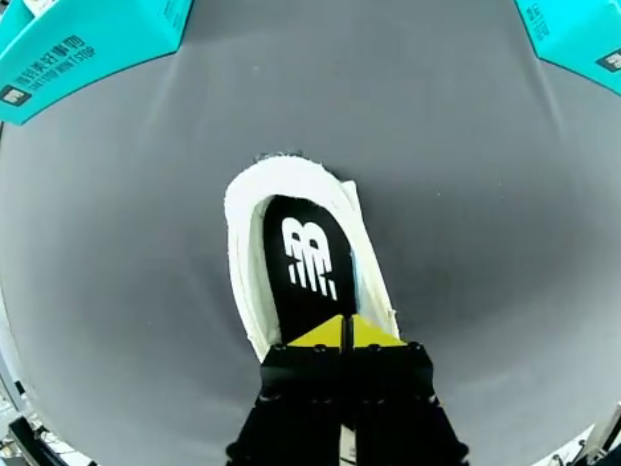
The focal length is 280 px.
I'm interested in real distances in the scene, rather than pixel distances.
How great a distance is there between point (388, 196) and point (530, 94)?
8.08 inches

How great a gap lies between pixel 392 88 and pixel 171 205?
0.718ft

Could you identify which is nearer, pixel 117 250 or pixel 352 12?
pixel 352 12

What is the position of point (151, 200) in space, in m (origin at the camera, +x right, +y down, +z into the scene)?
(-0.148, -0.027, 0.226)

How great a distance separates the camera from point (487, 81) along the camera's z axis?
0.662 ft

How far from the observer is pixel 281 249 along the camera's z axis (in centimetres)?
17.7

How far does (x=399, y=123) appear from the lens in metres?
0.211

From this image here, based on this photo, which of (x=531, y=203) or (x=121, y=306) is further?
(x=121, y=306)

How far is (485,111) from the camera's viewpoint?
8.08 inches

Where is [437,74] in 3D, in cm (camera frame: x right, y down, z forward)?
(11.2, -14.5, 20.5)

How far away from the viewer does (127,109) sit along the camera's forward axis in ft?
0.722

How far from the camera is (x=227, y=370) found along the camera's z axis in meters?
0.236

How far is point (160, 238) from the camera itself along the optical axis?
228mm

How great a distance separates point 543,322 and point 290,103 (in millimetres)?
348

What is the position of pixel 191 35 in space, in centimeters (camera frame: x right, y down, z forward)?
(-13.0, -19.4, 21.1)

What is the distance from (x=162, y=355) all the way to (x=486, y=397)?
35.5cm

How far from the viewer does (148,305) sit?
0.235 m

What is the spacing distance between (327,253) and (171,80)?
221 millimetres

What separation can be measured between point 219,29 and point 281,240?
21.7 centimetres

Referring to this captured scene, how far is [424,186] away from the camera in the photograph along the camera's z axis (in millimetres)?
214

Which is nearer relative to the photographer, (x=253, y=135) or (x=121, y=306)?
(x=253, y=135)
